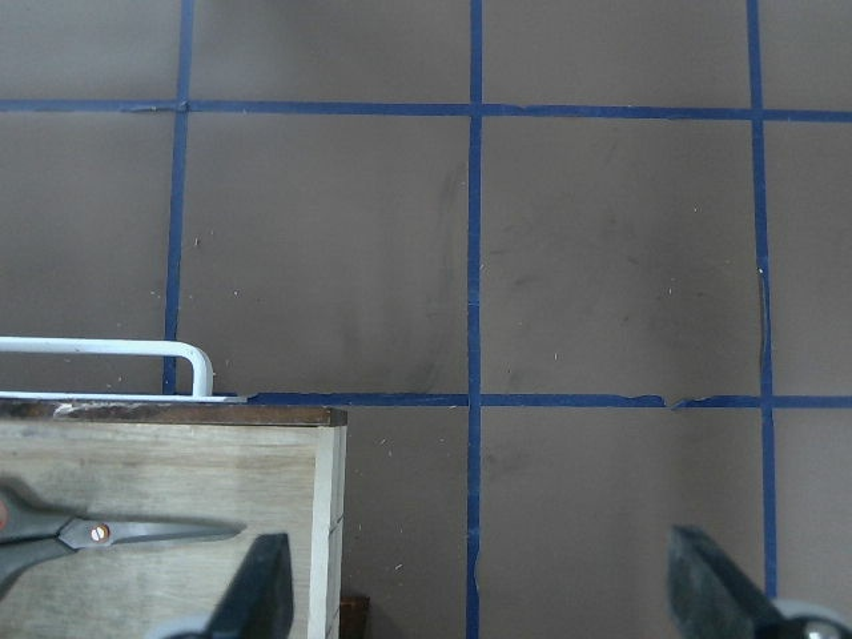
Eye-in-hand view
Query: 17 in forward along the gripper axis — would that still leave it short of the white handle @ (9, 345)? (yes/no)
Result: No
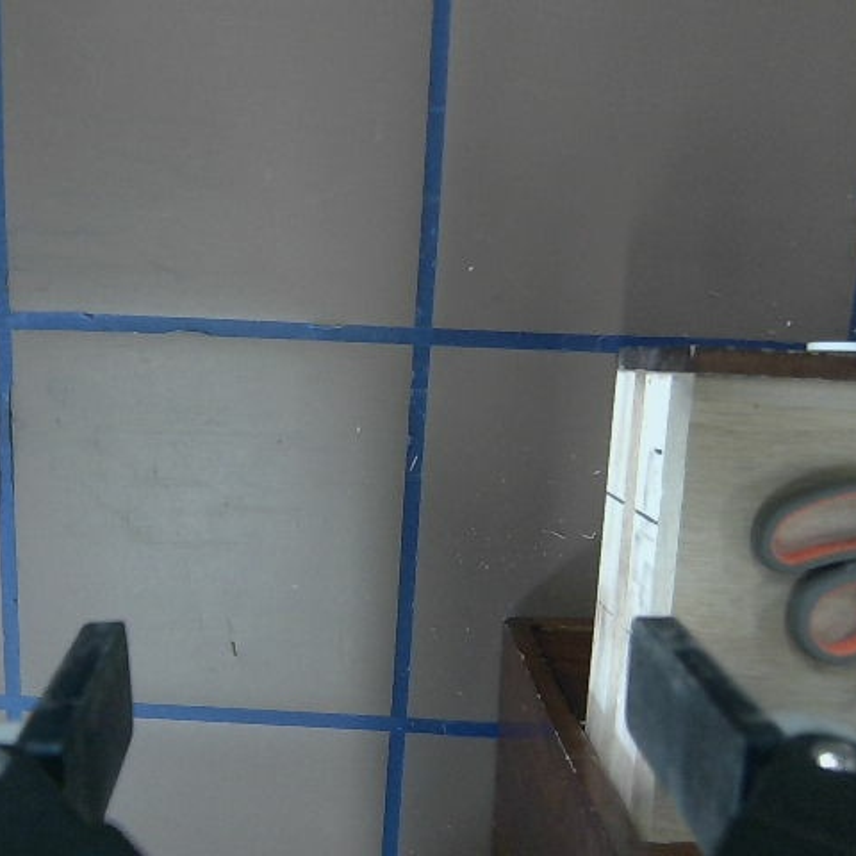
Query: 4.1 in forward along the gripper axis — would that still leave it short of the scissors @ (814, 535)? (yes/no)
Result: Yes
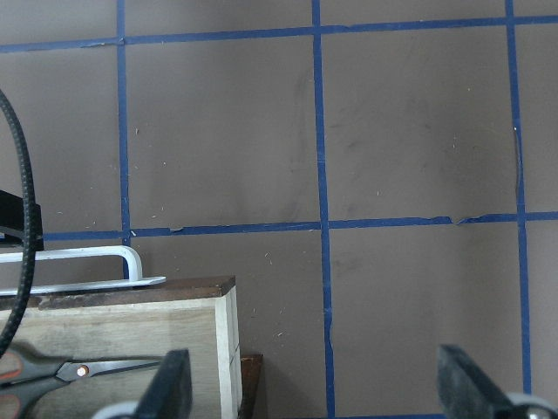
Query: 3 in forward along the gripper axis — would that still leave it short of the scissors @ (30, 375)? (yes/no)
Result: Yes
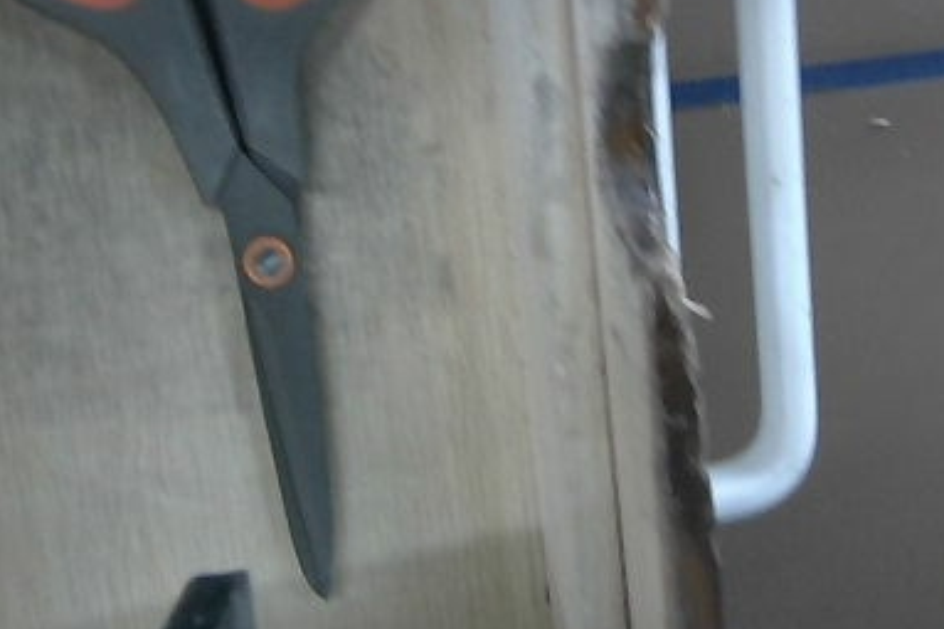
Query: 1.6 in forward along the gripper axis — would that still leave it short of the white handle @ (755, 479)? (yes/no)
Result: Yes
